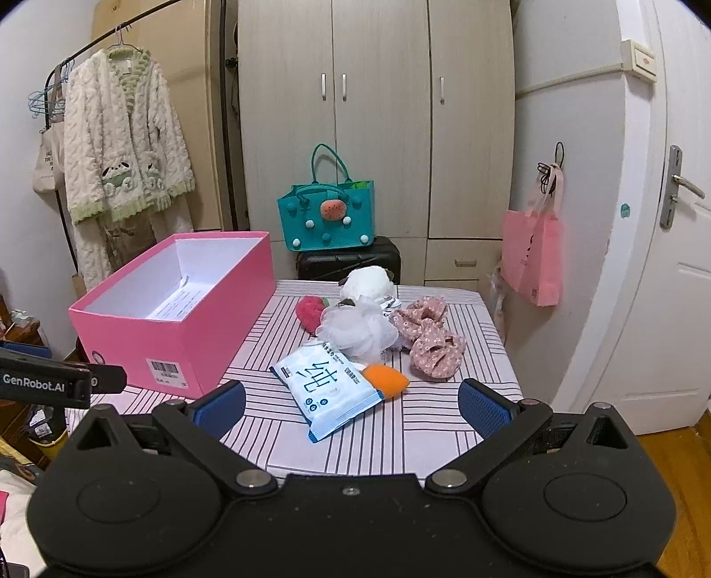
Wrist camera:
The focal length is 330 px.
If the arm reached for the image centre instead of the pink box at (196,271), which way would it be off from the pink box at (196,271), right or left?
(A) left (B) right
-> B
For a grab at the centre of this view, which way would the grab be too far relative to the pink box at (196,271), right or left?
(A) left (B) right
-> B
